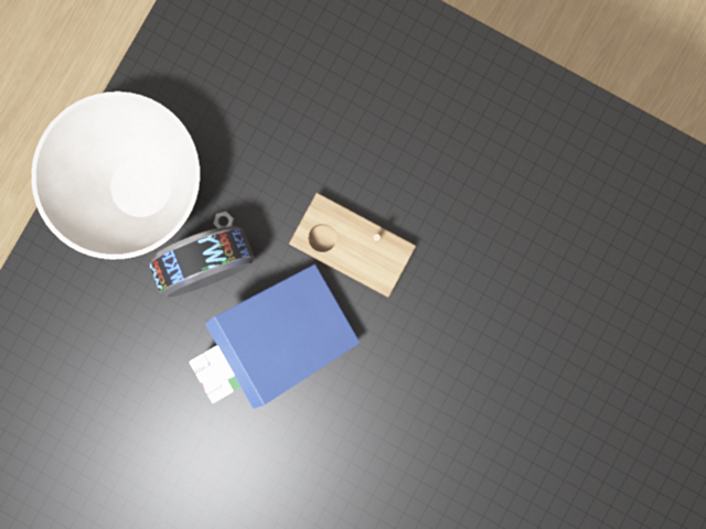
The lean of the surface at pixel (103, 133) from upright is 35 deg.
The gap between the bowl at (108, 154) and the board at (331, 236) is 9 centimeters.
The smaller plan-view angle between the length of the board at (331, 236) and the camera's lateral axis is 28 deg.
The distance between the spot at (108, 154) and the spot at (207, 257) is 16 centimeters.
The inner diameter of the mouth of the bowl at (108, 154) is 13 centimeters.
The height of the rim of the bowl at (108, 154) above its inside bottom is 6 centimeters.
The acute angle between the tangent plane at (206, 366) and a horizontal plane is 0 deg.
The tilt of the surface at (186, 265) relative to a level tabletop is 5 deg.
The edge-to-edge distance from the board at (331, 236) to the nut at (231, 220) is 6 centimeters.
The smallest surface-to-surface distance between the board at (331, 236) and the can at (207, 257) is 4 centimeters.
